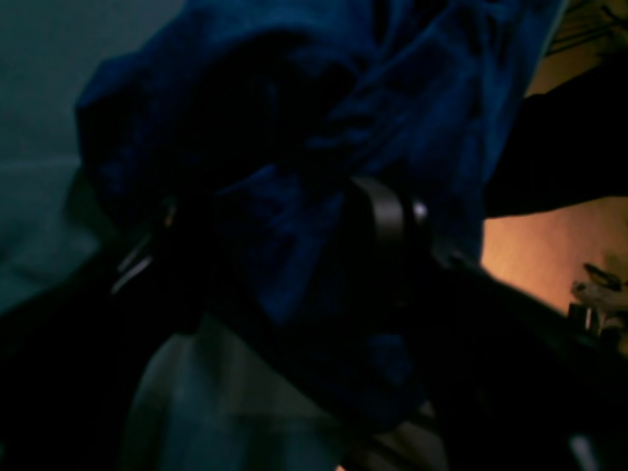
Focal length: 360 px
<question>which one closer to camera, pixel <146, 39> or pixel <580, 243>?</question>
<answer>Pixel <146, 39>.</answer>
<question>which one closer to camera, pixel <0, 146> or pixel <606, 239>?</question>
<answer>Pixel <0, 146>.</answer>
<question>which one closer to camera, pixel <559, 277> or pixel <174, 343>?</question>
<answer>Pixel <174, 343>.</answer>
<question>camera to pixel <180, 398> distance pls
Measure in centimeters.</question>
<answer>13.8 cm.</answer>
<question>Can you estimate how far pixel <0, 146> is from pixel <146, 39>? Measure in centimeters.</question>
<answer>7.0 cm.</answer>
